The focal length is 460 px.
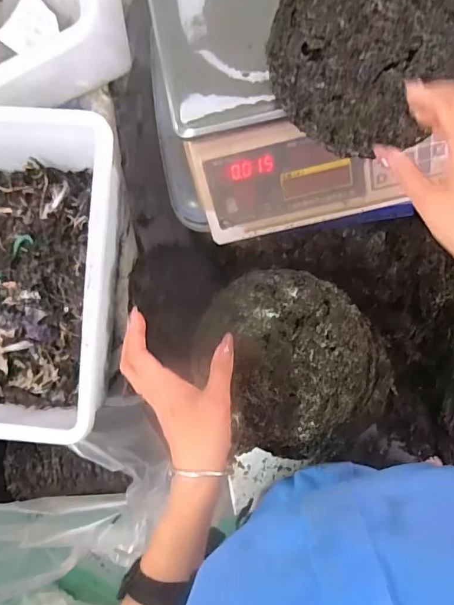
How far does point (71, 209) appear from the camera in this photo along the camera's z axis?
627mm

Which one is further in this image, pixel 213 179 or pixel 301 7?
pixel 213 179

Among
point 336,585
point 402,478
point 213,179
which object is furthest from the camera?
point 213,179

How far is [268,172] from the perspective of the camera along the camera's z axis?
0.56 meters

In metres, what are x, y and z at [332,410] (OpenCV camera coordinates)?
(0.120, 0.126, 0.488)

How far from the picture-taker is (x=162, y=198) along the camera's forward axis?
689mm

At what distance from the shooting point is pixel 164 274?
2.077 feet

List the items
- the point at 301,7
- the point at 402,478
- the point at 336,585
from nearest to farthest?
the point at 336,585 < the point at 402,478 < the point at 301,7

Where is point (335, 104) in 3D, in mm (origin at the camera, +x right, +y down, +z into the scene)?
(113, -185, 478)

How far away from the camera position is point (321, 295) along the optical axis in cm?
51.4

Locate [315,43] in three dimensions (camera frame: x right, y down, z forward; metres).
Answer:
(0.093, -0.243, 0.488)

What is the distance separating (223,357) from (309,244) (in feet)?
1.13

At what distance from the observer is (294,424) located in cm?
49.3

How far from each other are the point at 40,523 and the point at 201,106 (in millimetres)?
973

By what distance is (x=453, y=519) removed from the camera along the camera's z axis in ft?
0.91

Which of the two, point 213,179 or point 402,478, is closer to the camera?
point 402,478

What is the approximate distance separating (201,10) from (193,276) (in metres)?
0.29

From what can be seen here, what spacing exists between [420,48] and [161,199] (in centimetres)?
36.6

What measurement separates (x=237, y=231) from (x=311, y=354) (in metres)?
0.19

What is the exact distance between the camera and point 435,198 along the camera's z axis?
0.36 meters

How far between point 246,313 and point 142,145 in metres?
0.30

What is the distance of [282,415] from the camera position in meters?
0.50
